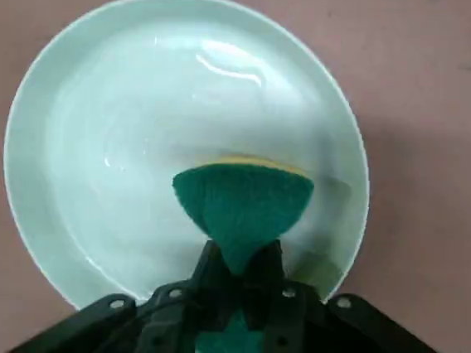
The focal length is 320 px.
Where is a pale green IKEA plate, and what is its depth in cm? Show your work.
Pixel: (121, 121)
Opposite edges: (4, 154), (362, 140)
Apparent size = √((362 - 4)² + (154 - 140)²) = 358 px
Real size ≈ 17.7 cm
Depth = focal length · real size / apparent size = 320 · 17.7 / 358 = 15.8 cm
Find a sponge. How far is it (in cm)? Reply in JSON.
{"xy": [243, 202], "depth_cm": 12.8}
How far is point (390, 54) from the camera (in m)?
0.150
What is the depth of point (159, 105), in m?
0.167
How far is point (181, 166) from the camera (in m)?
0.172
